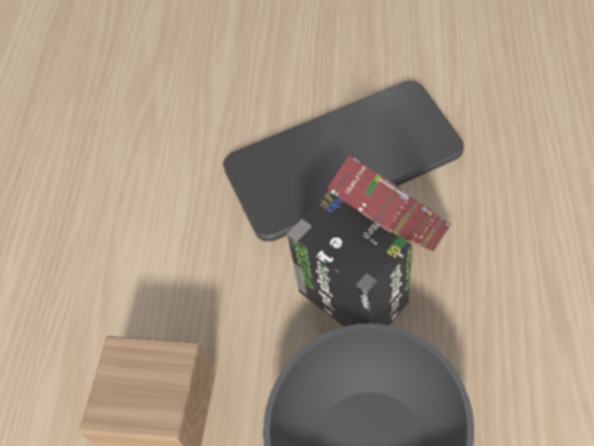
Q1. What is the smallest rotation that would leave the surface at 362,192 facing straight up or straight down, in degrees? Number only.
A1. 27

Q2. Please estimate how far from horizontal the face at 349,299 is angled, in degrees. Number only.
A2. 90

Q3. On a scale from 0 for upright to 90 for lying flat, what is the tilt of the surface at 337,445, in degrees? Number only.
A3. 90

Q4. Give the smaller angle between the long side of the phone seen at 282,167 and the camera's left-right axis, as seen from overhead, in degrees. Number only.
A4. 24

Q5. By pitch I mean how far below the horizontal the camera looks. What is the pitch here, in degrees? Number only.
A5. 59

